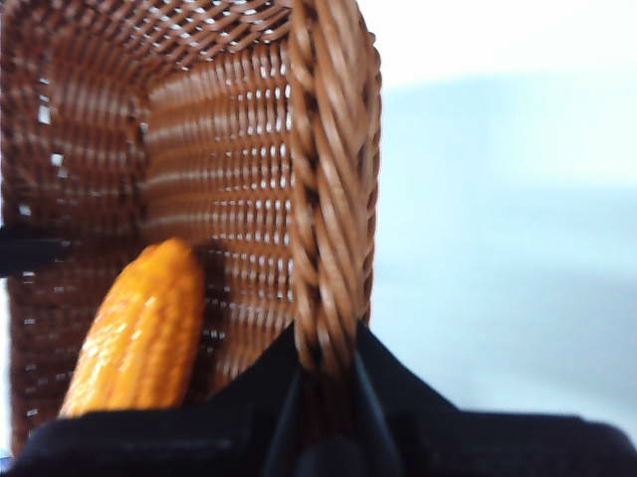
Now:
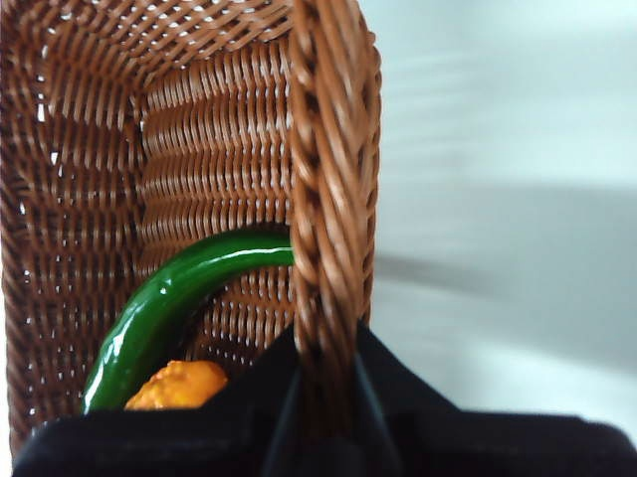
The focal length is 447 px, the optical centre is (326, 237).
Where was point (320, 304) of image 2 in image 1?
moved
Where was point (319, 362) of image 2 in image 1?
on the gripper
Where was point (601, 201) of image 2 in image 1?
[579, 257]
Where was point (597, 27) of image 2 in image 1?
[588, 148]
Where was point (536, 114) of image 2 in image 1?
[542, 196]
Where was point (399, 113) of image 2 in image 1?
[447, 180]
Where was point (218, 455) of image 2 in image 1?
on the gripper
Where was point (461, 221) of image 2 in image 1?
[482, 258]
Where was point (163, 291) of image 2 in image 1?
moved
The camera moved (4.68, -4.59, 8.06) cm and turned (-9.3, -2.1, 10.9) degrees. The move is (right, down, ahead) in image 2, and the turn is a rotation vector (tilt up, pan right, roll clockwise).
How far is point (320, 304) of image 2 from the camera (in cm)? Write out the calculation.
In image 1: it moved, so can't triangulate
Estimated depth ≈ 10.4 cm
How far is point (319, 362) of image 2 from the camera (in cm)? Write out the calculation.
In image 1: it moves with the camera, so can't triangulate
Estimated depth ≈ 10.3 cm
